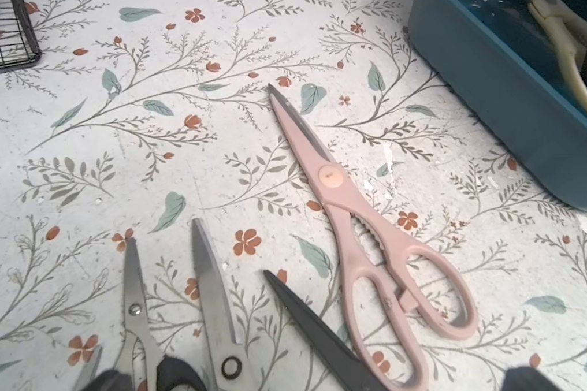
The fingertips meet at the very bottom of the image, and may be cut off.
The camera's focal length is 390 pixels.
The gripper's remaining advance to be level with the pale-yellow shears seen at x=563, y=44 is nine inches.
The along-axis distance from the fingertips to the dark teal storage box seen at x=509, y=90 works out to eight inches.
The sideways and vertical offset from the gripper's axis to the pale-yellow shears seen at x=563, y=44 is seven inches right and one inch up.
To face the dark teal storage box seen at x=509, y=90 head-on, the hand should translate five inches right and zero inches up.
